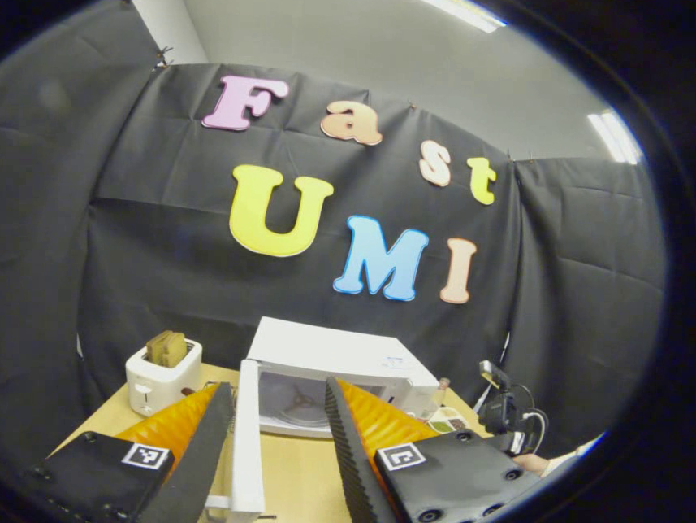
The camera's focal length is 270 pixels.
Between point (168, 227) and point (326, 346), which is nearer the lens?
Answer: Point (326, 346)
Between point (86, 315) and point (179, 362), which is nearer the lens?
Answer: Point (179, 362)
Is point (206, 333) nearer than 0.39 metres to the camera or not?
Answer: No
